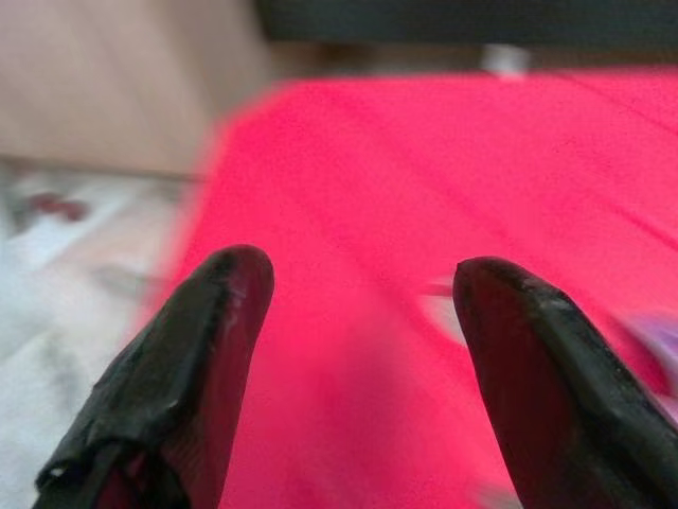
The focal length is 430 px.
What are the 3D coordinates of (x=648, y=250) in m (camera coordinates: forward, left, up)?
(0.160, -0.119, -0.001)

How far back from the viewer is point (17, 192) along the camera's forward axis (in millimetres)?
883

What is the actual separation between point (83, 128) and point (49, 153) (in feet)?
0.42

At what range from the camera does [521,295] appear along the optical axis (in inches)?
2.87

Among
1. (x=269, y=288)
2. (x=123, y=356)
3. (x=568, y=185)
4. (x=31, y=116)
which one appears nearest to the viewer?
(x=123, y=356)

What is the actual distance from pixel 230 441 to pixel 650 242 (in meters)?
0.17

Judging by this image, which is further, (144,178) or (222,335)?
(144,178)

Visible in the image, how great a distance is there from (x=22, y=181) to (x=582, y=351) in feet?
3.58

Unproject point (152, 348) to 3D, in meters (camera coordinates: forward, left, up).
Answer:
(0.061, 0.026, -0.014)

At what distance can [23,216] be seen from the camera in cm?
84.7

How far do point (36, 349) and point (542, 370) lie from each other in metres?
0.84

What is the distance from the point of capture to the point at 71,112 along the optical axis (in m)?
0.68

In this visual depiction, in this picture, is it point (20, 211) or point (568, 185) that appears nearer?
point (568, 185)

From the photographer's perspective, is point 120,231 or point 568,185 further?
point 120,231

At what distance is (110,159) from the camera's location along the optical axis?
2.442 feet

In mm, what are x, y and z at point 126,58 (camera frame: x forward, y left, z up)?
(507, 251, 227)

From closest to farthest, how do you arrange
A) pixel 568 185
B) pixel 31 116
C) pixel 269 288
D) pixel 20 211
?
pixel 269 288, pixel 568 185, pixel 31 116, pixel 20 211

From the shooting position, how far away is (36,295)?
760 millimetres

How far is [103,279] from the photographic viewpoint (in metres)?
0.75

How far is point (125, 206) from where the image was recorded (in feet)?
2.70

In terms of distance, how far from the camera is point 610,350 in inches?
2.40

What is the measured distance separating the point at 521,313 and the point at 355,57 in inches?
29.63

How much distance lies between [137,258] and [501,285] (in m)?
0.79
